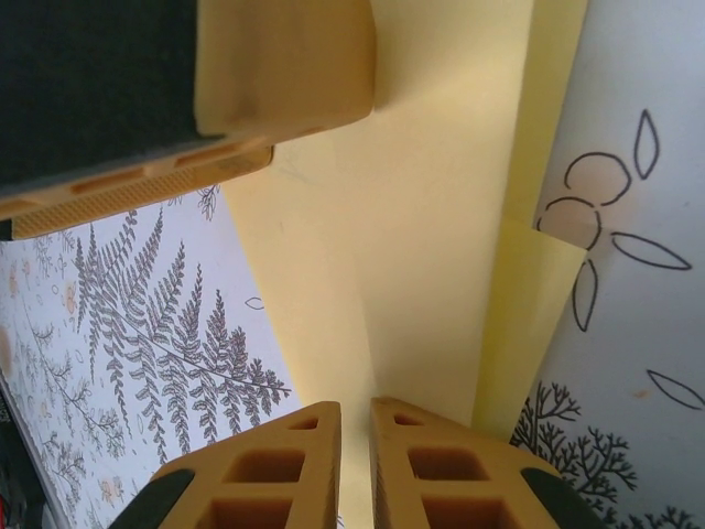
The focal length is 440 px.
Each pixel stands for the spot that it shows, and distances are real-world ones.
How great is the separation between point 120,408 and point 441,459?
17.0 cm

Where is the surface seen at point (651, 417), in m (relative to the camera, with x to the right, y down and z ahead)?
(0.044, 0.023, 0.063)

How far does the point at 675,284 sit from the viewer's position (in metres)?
0.060

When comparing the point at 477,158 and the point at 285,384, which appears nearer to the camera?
the point at 477,158

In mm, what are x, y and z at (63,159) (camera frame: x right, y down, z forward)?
(-19, -7, 29)

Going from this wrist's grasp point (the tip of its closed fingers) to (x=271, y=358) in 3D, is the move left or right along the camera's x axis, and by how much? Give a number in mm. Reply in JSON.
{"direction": "left", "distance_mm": 23}

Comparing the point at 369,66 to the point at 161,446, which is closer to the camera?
the point at 369,66

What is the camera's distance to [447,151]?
7.7 cm

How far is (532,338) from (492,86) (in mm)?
42

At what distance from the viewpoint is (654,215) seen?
0.061m

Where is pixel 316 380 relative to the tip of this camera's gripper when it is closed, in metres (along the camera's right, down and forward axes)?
(-0.010, -0.005, 0.015)

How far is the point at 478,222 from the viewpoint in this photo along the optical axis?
7.5 centimetres

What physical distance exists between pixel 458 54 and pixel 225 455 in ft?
0.250

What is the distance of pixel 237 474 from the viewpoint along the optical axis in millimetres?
69

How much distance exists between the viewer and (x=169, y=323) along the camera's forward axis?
0.513 ft

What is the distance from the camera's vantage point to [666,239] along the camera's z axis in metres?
0.061

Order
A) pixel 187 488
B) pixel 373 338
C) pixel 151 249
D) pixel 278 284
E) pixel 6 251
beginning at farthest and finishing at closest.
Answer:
pixel 6 251 > pixel 151 249 > pixel 278 284 > pixel 373 338 > pixel 187 488

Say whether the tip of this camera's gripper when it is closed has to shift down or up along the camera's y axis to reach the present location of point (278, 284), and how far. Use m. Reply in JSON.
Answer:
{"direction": "up", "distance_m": 0.029}

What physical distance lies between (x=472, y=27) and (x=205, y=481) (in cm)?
8.1

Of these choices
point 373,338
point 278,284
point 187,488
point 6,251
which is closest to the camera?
point 187,488

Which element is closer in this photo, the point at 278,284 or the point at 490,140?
the point at 490,140

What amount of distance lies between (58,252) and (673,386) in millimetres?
266

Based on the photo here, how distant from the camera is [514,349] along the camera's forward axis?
2.92 inches

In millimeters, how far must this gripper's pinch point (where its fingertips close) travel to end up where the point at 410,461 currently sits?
25

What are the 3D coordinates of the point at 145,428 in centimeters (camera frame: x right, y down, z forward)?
(-8.5, 6.7, 17.5)

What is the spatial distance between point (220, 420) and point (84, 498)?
0.518 feet

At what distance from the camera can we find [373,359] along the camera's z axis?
9.5cm
